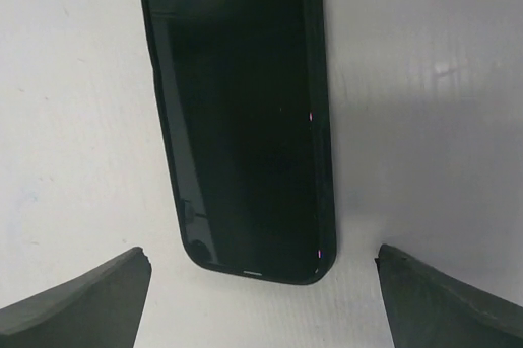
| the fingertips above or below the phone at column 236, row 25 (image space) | below |
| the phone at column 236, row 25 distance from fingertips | 8.6 centimetres |
